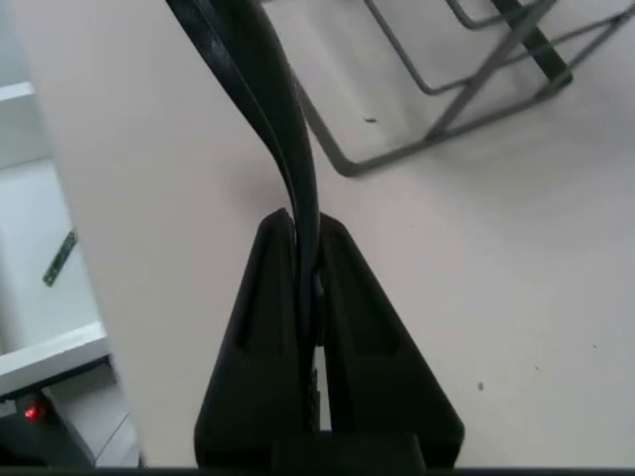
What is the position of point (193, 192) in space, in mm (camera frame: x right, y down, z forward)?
(-55, -20, 186)

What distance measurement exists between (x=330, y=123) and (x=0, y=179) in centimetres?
57.1

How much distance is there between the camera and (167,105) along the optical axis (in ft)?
0.628

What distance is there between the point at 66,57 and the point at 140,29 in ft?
0.121

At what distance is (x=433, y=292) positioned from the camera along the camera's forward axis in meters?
0.201

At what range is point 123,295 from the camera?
169mm

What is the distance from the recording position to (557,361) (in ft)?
0.675

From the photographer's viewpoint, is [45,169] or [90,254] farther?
[45,169]

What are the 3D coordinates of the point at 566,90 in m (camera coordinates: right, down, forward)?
(0.135, -0.081, 0.250)

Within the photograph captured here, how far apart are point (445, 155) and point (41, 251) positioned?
1.782 ft

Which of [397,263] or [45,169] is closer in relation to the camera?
[397,263]

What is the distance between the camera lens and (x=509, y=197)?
0.223 m

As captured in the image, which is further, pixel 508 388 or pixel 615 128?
pixel 615 128

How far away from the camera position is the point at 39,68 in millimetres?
185

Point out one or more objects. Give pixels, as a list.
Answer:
- thin black spoon (249, 93)

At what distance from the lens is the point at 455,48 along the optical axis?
0.730 feet

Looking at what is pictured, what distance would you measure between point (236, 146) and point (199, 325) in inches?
3.23

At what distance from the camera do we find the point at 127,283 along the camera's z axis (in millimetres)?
170
